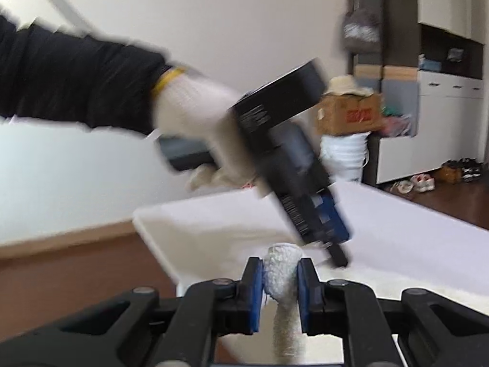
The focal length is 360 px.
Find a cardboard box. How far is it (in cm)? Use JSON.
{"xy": [344, 114], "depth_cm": 210.3}
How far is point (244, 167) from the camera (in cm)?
32.1
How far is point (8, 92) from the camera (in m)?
0.28
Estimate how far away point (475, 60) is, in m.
2.87
